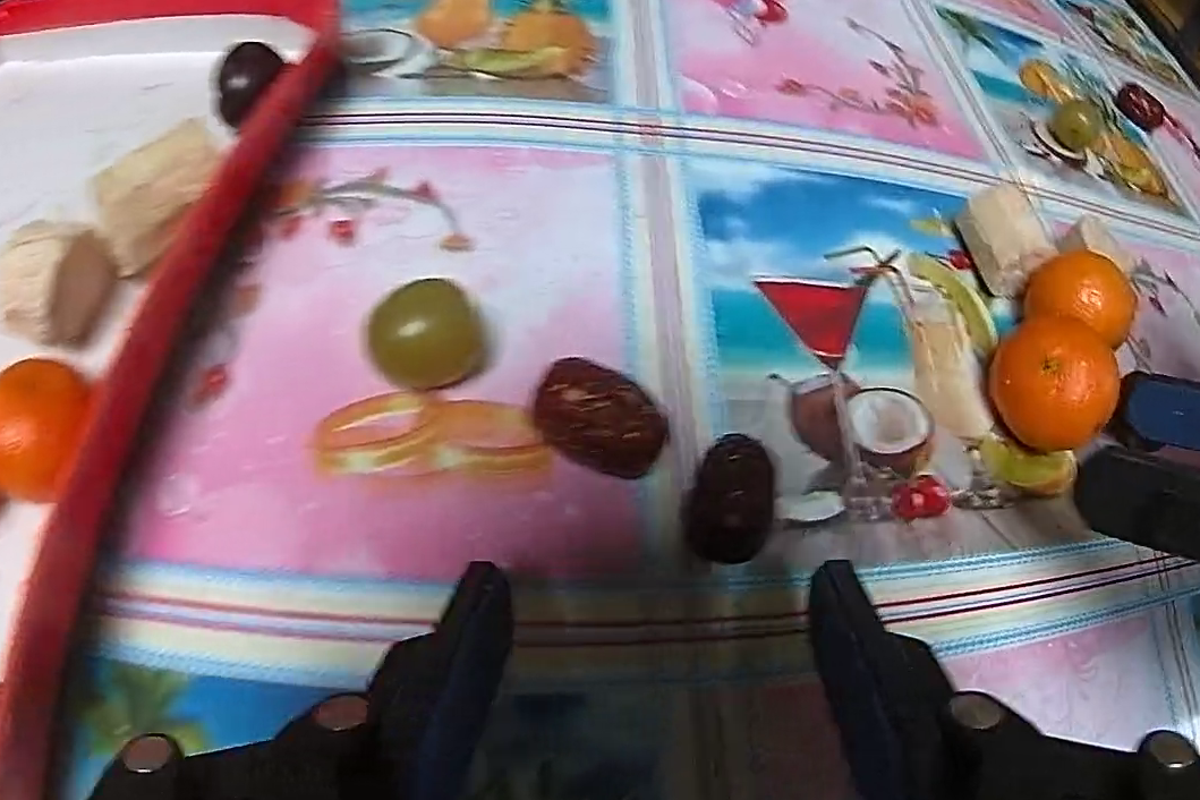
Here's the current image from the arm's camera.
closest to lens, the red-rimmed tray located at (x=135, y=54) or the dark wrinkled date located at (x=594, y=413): the dark wrinkled date
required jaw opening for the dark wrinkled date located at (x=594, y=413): 0.03 m
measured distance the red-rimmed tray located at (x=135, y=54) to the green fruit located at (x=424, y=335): 0.20 m
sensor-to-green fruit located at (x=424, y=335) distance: 0.14 m
